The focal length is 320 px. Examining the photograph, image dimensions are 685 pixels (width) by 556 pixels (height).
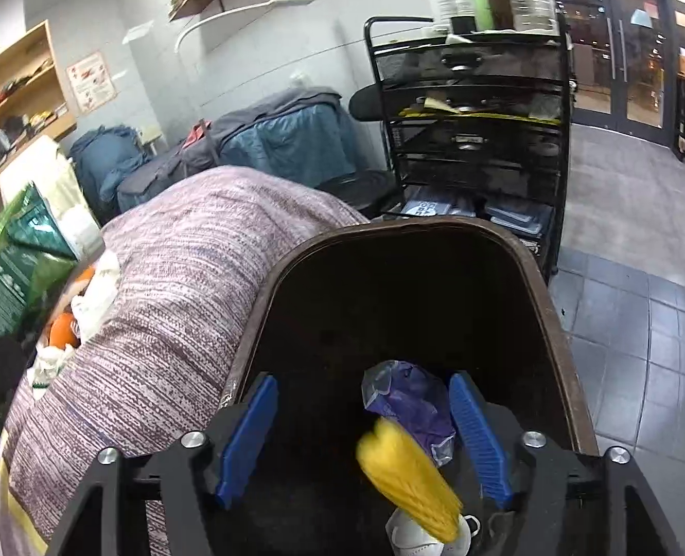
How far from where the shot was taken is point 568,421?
11.6 cm

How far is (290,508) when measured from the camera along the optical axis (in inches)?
8.24

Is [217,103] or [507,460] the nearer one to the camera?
[507,460]

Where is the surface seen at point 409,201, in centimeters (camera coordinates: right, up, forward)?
(14.7, 16.9, 67.5)

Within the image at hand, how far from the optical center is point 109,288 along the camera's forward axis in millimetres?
261

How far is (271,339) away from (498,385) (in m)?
0.216

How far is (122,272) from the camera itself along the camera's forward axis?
0.274m

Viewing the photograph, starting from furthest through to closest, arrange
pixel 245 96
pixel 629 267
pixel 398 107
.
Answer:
pixel 245 96
pixel 629 267
pixel 398 107

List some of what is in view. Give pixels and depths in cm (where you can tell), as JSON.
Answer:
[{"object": "brown bin", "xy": [543, 295], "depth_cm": 17.5}, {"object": "yellow foam net", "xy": [410, 485]}]

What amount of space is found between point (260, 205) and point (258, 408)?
244 mm

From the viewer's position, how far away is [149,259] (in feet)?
0.787

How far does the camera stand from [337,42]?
0.977 metres

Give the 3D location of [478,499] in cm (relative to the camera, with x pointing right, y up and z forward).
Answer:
(15.4, -25.6, 27.5)

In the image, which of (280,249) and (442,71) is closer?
(280,249)

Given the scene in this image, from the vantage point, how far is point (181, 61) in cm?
161.0

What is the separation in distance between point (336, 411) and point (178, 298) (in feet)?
0.714

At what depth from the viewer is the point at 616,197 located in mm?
1390

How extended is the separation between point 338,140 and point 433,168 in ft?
1.843
